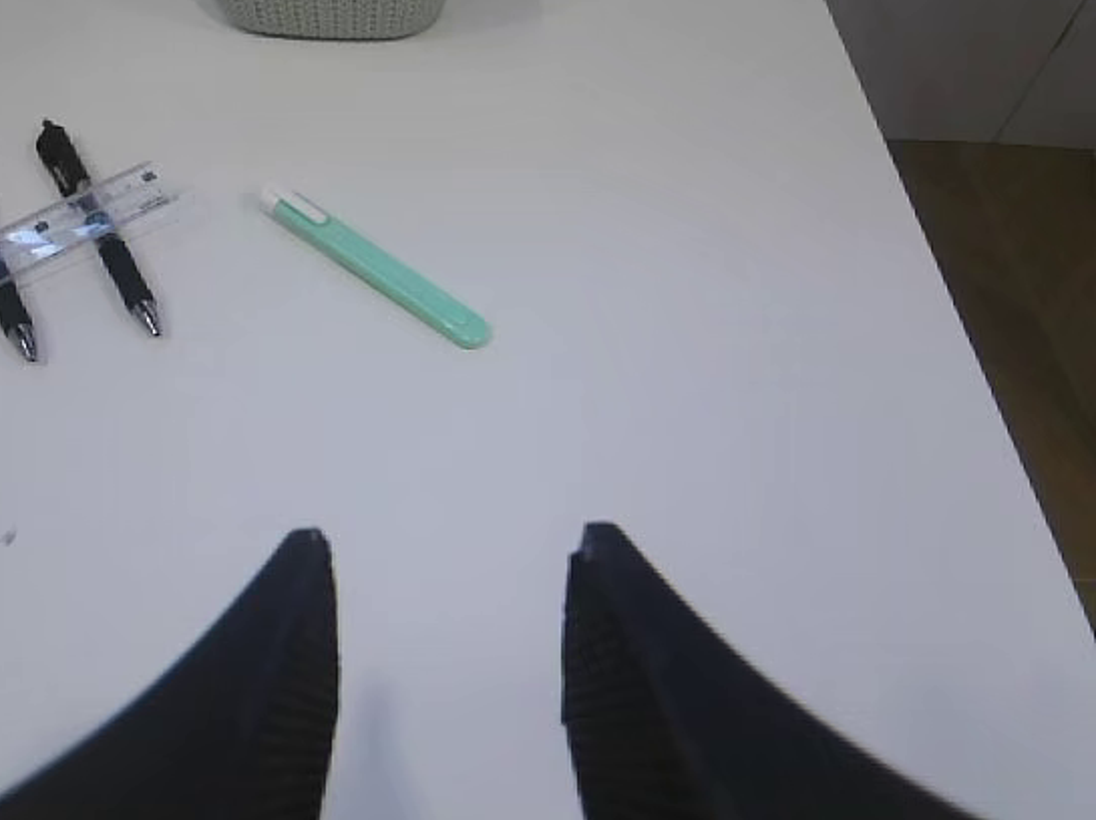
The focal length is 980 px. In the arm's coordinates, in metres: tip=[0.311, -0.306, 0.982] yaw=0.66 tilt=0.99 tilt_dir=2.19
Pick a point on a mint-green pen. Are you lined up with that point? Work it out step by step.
Mint-green pen: at (455, 320)
Going straight down, the gripper lands at: (386, 807)
Gap right in the image ≈ 0.027 m
Gap up in the image ≈ 0.189 m
Image right, in the arm's axes = (cos(yaw), sin(yaw)) = (cos(0.66), sin(0.66)) = (0.790, 0.613)
Image up, in the arm's axes = (-sin(yaw), cos(yaw)) = (-0.613, 0.790)
Move = gap right * image right + gap up * image up = 0.027 * (0.790, 0.613) + 0.189 * (-0.613, 0.790) = (-0.095, 0.166) m
New position = tip + move = (0.311, -0.306) + (-0.095, 0.166) = (0.216, -0.140) m
Distance to move = sqrt((-0.095)^2 + 0.166^2) = 0.191 m
Lined up (within 0.02 m)? 0.191 >= 0.02, so no
